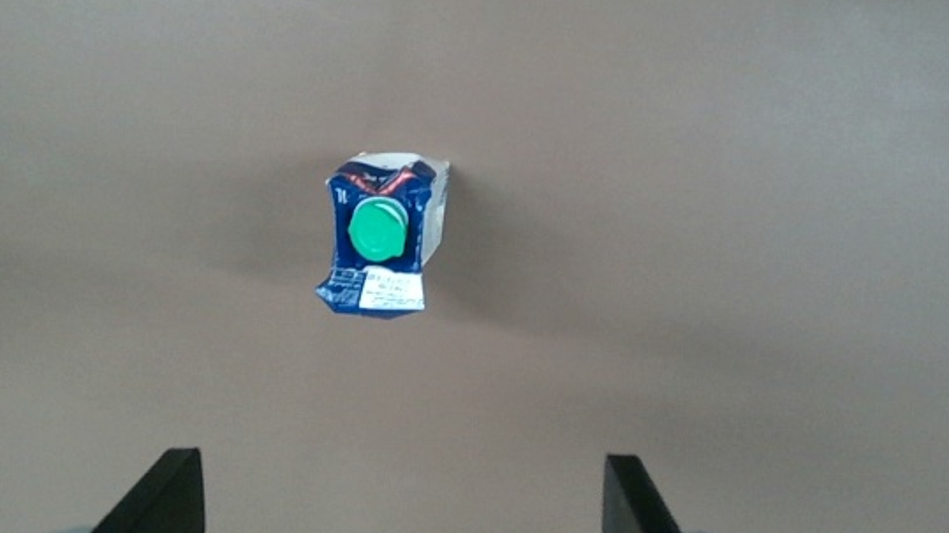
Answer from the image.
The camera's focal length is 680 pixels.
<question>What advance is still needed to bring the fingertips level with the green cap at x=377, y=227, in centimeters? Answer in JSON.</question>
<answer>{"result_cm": 21.1}</answer>
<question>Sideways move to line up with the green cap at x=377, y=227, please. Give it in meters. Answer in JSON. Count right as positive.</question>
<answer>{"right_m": -0.029}</answer>
